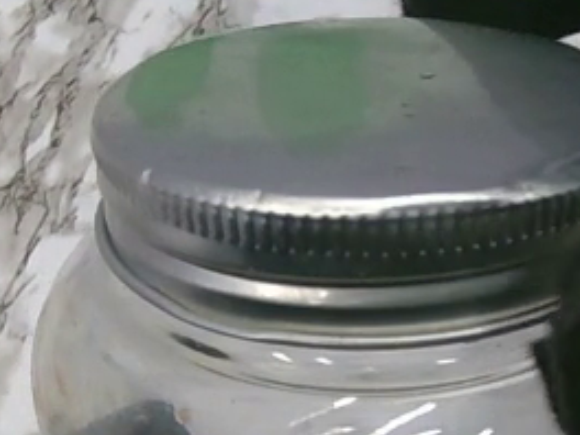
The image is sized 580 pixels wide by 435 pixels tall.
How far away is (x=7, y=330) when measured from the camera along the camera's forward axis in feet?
1.128

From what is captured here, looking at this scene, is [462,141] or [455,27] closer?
[462,141]

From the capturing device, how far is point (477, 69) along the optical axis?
0.085 metres

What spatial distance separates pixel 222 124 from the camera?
7.4cm

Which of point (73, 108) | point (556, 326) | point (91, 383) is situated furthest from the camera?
point (73, 108)

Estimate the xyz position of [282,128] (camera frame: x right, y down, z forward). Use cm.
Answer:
(0.0, -0.7, 7.2)

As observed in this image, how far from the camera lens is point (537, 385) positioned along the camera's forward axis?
0.064m

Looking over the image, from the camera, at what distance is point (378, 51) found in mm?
90

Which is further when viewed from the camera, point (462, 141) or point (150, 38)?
point (150, 38)

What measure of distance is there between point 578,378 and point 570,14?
8.2 cm

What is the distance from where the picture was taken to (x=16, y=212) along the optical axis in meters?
0.356

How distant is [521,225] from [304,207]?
16 mm

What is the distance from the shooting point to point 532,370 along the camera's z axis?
0.212 ft

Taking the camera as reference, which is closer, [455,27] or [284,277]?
[284,277]

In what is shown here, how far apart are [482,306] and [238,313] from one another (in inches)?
0.73

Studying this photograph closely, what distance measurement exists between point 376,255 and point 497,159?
0.041 ft

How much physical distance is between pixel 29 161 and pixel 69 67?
0.137 feet

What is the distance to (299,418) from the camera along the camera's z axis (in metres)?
0.066

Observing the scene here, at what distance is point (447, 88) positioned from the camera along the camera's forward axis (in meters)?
0.080

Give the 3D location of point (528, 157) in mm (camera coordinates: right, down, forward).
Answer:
(18, -5, 65)

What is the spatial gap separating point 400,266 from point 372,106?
0.020 metres

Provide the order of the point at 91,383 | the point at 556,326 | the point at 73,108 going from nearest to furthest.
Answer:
1. the point at 556,326
2. the point at 91,383
3. the point at 73,108

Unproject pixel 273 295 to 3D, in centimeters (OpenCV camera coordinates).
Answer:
(-0.1, 0.6, 6.5)
